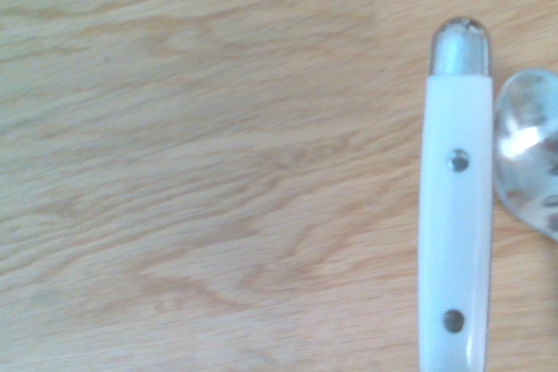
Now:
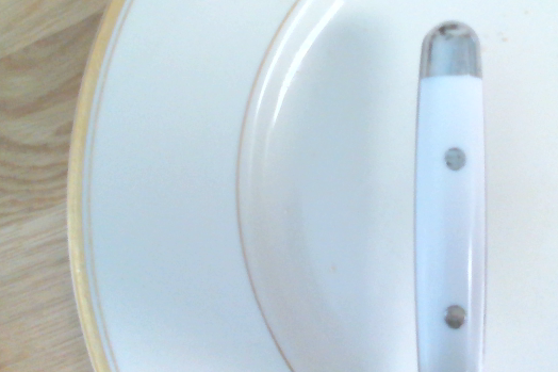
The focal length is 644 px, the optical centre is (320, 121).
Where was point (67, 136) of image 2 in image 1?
out of view
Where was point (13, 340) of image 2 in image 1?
out of view
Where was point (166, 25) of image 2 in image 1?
out of view
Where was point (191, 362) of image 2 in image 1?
out of view
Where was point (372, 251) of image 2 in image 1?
out of view
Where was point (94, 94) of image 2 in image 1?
out of view
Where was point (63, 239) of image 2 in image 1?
out of view
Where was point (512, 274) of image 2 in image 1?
out of view
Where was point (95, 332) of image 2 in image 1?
out of view
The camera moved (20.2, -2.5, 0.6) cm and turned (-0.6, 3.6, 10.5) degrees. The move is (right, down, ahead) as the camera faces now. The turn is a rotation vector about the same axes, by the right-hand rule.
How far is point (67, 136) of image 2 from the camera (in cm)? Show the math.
In image 1: out of view, so can't triangulate
Depth ≈ 20.0 cm
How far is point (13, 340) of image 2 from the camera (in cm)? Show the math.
In image 1: out of view, so can't triangulate
Depth ≈ 19.6 cm
